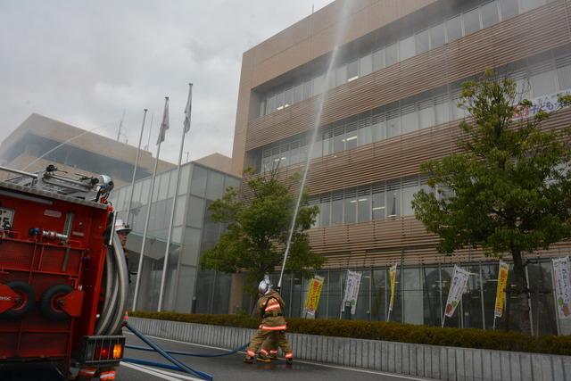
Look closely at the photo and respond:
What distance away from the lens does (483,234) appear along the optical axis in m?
10.5

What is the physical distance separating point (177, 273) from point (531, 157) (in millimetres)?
19920

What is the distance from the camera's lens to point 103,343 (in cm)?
488

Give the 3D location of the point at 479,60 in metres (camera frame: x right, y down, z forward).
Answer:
(7.95, -5.33, 18.09)

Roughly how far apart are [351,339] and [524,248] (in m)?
4.35

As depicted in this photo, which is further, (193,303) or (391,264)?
(193,303)

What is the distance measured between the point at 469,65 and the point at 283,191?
9.42 metres

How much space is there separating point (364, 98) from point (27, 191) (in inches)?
757

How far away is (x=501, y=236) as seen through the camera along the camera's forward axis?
9766mm

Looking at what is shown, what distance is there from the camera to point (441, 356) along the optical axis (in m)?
8.72

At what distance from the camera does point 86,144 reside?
62719mm

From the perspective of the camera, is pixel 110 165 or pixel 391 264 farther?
pixel 110 165

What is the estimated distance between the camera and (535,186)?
32.4 feet

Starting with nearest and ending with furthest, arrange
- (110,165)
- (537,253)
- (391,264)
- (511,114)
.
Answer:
(511,114) → (537,253) → (391,264) → (110,165)

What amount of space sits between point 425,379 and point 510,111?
6882 millimetres

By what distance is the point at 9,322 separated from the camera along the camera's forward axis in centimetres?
440

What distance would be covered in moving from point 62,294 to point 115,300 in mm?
612

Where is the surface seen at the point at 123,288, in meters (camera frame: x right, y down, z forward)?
(-1.94, 1.18, 5.29)

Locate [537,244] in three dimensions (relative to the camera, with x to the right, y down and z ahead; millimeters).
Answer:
(5593, 1208, 9805)

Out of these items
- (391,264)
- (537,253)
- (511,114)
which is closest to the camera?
(511,114)

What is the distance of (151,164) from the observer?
247 feet

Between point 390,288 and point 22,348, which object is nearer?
point 22,348

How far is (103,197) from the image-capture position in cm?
557
